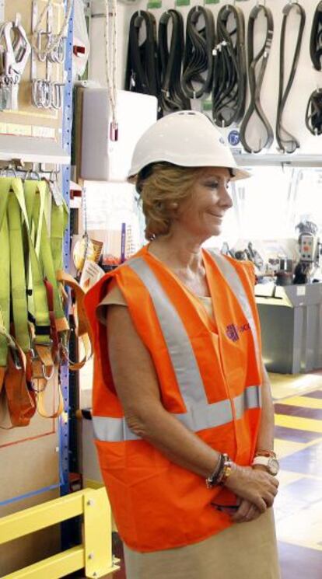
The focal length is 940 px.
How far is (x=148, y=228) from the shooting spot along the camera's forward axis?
224 cm

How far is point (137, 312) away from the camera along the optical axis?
206 cm

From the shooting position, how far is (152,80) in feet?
28.4

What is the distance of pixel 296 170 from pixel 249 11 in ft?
5.21

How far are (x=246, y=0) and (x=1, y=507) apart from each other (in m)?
6.04

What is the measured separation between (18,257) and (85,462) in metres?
1.15

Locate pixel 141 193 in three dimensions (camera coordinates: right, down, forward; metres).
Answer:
(-0.05, -0.23, 2.23)

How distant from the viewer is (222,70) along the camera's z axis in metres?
8.38

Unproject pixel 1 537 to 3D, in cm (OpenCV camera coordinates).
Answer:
(-58, 91, 341)

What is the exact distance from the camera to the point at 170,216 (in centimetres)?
220

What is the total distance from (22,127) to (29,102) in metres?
0.11

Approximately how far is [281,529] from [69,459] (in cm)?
119

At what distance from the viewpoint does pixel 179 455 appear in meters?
2.04

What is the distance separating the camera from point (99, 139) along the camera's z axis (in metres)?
4.02

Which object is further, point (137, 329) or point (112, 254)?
point (112, 254)

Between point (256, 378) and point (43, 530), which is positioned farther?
point (43, 530)

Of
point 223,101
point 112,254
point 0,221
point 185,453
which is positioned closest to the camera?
point 185,453

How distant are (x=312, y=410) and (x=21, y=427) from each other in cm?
410

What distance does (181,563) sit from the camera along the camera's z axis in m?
2.09

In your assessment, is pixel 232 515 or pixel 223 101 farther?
pixel 223 101

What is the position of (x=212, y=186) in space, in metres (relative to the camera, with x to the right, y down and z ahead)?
(0.12, -0.24, 2.20)

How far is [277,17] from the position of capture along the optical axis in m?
8.24

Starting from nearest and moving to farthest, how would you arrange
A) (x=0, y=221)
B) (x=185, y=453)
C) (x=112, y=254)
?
(x=185, y=453) → (x=0, y=221) → (x=112, y=254)
